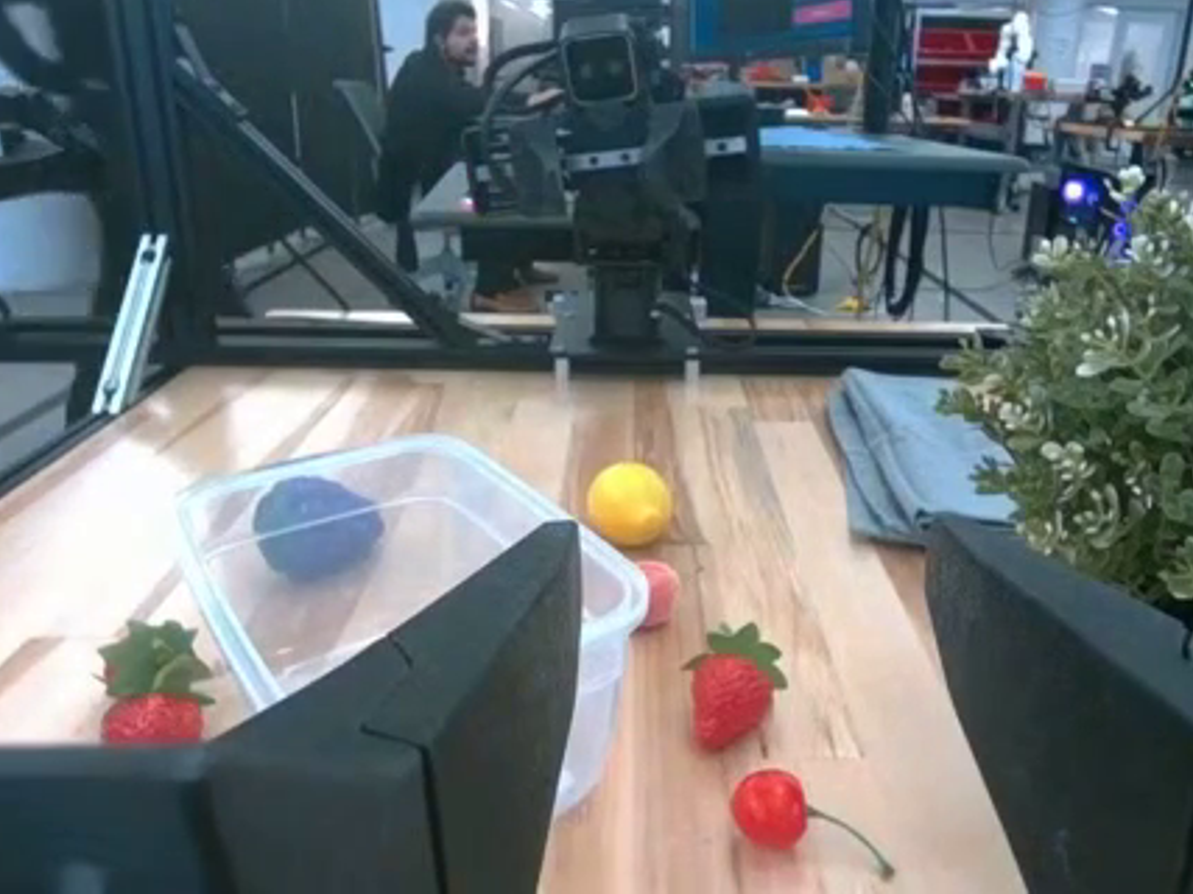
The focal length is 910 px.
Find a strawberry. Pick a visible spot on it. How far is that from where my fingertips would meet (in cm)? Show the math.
Where the fingertips would meet: pixel (760, 554), depth ≈ 10.9 cm
Strawberry: pixel (738, 674), depth ≈ 34.3 cm
Ahead = object depth − fingertip depth = 34.3 − 10.9 = 23.4 cm
Right of the fingertips ≈ 1.5 cm
Down from the fingertips ≈ 8.5 cm
Straight-line distance = √(ahead² + right² + down²) = √(23.4² + 1.5² + 8.5²) = 24.9 cm
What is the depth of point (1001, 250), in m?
4.58
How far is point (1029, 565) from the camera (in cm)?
8.9
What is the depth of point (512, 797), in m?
0.08
